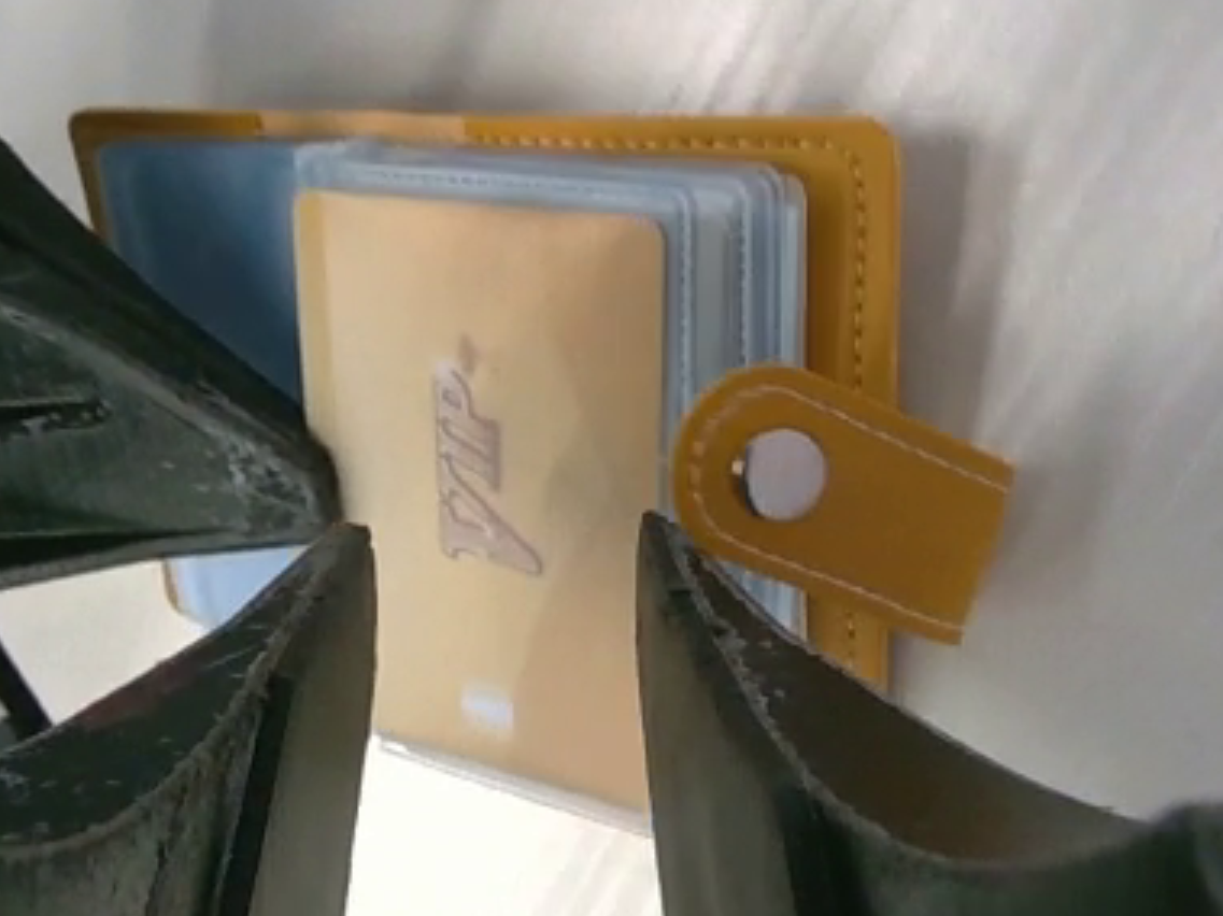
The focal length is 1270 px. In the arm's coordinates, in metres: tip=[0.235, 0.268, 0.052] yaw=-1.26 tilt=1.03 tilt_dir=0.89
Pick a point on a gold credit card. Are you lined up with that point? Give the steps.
Gold credit card: at (485, 343)
Going straight down, the gripper lands at: (610, 527)
Error right in the image ≈ -0.014 m
Error up in the image ≈ 0.024 m
Image right, in the arm's axes = (cos(yaw), sin(yaw)) = (cos(-1.26), sin(-1.26)) = (0.306, -0.952)
Image up, in the arm's axes = (-sin(yaw), cos(yaw)) = (0.952, 0.306)
Move = error right · image right + error up · image up = -0.014 · (0.306, -0.952) + 0.024 · (0.952, 0.306) = (0.019, 0.021) m
Goal = tip + move = (0.235, 0.268) + (0.019, 0.021) = (0.254, 0.289) m
Length of the move = √(0.019² + 0.021²) = 0.028 m
Lined up (within 0.02 m)? 0.028 ≥ 0.02, so no
